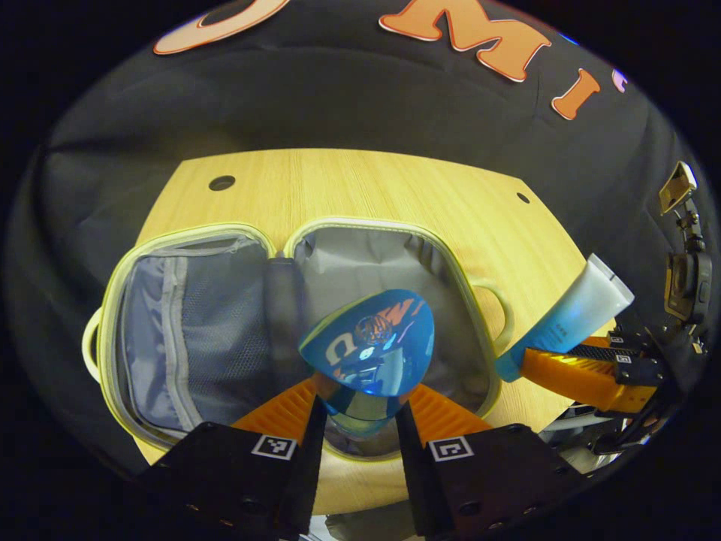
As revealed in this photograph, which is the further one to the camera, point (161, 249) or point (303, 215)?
point (303, 215)

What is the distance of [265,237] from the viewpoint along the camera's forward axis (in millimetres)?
269

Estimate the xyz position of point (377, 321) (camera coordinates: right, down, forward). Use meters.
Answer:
(0.005, 0.019, 0.076)

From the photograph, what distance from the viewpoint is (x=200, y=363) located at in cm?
19.3

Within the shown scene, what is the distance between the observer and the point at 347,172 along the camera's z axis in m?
0.506

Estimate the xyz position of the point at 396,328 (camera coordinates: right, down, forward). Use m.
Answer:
(0.012, 0.021, 0.075)

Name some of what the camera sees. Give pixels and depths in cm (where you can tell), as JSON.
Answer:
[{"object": "shiny blue bottle", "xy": [367, 353], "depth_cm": 7.0}, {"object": "small pale-yellow fabric suitcase", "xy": [303, 300]}]

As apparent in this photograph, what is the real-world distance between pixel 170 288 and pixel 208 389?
14.1cm

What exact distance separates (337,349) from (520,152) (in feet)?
2.865

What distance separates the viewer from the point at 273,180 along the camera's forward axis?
1.472 ft

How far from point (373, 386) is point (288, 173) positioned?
20.33 inches

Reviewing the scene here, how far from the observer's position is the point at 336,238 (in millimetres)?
333

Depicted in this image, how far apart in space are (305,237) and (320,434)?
263mm

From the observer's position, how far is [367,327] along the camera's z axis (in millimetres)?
75

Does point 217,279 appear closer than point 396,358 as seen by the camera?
No

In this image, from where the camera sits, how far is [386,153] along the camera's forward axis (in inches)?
23.06

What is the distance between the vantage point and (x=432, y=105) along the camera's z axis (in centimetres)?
41.1
